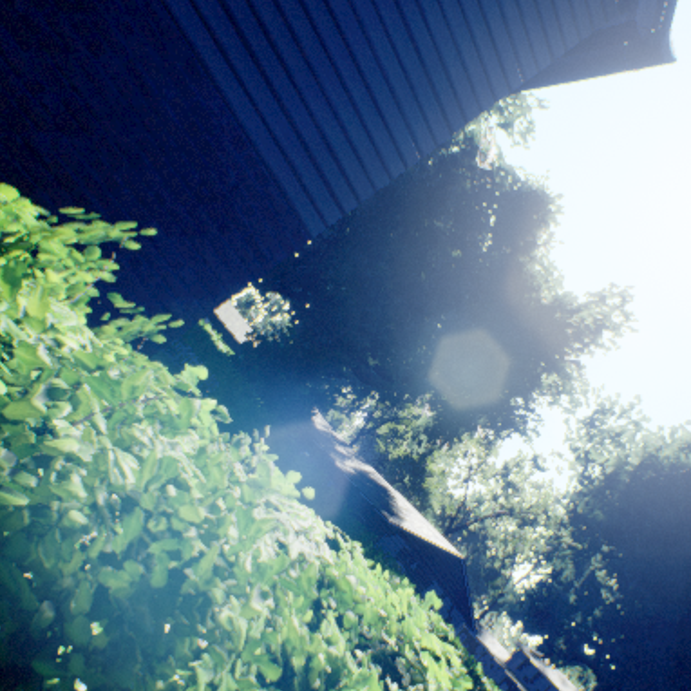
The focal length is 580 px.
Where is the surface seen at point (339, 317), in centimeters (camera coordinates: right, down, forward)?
(-24, -169, 4071)

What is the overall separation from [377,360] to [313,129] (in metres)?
37.0

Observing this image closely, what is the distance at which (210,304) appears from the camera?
181 inches

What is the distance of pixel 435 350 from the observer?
42351 millimetres

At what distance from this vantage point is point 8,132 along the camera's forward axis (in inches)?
154

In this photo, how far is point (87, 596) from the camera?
116 cm

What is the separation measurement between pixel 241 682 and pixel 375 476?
1653 inches

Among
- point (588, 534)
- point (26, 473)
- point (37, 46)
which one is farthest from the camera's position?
point (588, 534)

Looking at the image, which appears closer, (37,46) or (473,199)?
(37,46)

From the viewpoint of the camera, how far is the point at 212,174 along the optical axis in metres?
4.40

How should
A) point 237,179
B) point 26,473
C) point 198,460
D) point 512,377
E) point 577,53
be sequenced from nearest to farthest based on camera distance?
point 26,473, point 198,460, point 237,179, point 577,53, point 512,377

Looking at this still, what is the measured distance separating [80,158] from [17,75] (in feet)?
1.70

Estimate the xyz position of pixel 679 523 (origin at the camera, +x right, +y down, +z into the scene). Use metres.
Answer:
(14.97, 7.99, 23.87)

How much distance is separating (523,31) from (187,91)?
2821mm

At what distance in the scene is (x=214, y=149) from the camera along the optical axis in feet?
14.3

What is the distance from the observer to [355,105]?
467cm

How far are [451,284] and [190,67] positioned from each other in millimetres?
34746

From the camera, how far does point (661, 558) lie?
22.7 meters

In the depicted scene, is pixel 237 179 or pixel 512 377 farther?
pixel 512 377

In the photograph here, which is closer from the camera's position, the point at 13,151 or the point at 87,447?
the point at 87,447

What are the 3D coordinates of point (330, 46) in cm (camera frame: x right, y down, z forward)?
(-8, -212, 451)

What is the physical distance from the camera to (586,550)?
30460mm

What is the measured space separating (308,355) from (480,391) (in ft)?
39.4
